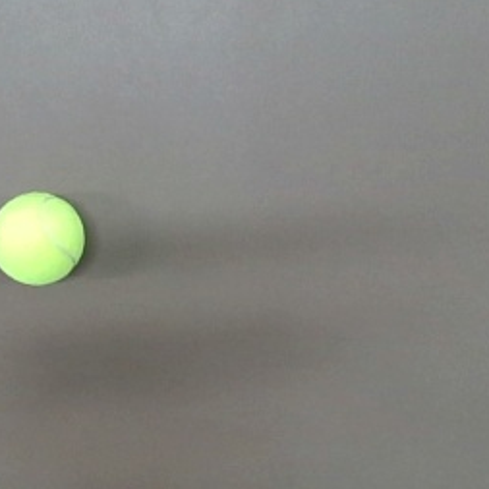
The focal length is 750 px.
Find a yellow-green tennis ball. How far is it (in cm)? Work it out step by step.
Location: (37, 227)
Edges: (37, 192), (37, 285)
Span in pixels = 285 - 192 = 93 px
Physical span ≈ 6.4 cm
Depth = focal length * physical span / span in pixels = 750 * 6.4 / 93 = 51.6 cm
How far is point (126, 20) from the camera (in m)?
0.518
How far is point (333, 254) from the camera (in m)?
0.545
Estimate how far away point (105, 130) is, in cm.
53.4
